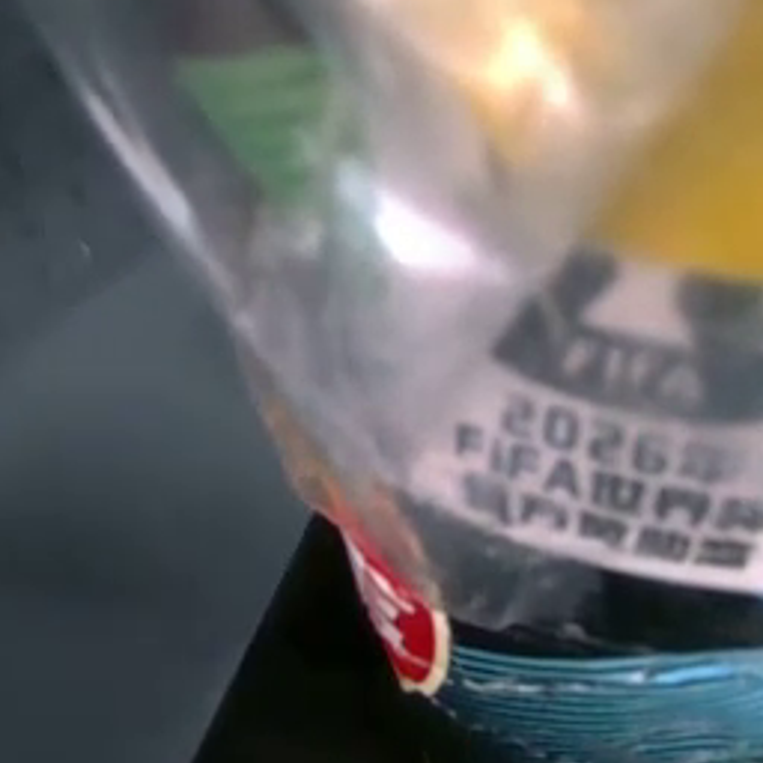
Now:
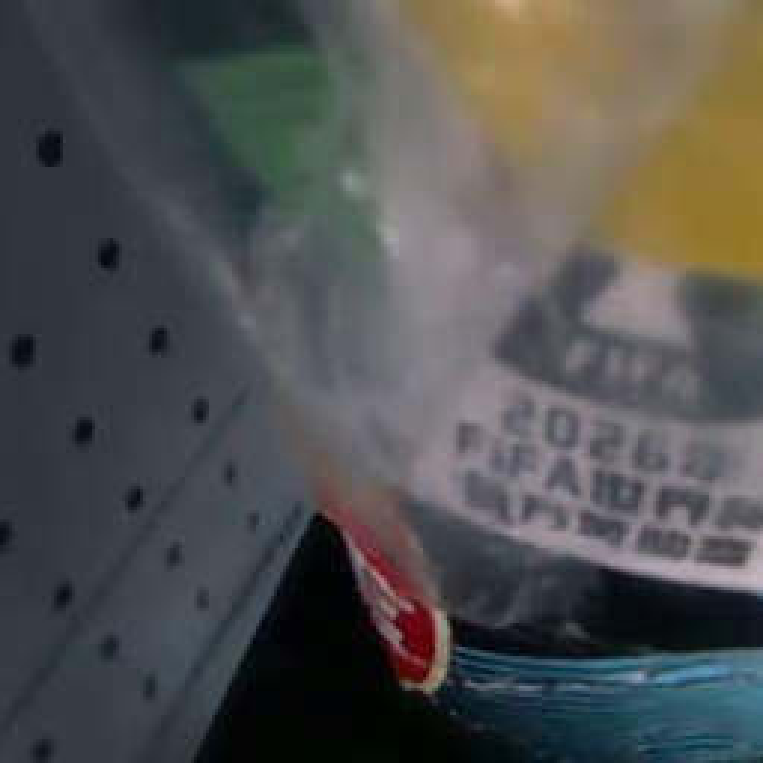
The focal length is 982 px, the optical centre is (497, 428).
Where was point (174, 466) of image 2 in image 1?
out of view
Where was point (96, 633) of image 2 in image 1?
out of view
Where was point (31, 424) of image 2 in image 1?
out of view
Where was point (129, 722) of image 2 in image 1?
out of view
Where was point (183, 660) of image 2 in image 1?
out of view
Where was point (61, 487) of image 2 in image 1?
out of view
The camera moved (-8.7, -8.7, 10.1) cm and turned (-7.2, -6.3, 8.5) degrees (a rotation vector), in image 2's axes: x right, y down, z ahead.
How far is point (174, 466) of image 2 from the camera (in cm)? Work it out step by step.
In image 1: out of view, so can't triangulate
Depth ≈ 22.6 cm
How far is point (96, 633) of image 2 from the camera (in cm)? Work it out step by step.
In image 1: out of view, so can't triangulate
Depth ≈ 21.7 cm
